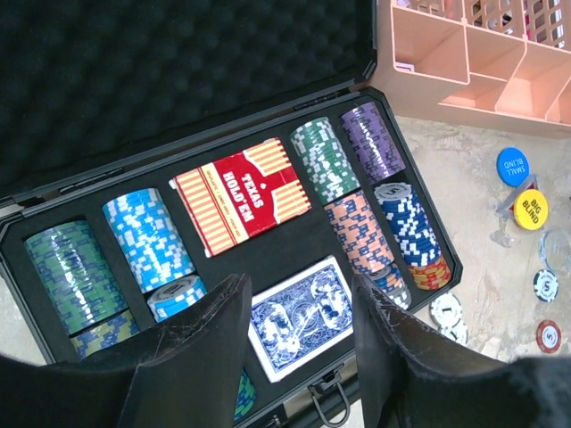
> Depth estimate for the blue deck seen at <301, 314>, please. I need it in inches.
11.9 in
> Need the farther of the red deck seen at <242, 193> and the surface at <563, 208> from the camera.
The surface at <563, 208>
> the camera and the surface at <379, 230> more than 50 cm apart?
Nope
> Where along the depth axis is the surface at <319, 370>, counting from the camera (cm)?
30.8 cm
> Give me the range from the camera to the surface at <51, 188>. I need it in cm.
27.2 cm
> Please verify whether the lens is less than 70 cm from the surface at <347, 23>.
Yep
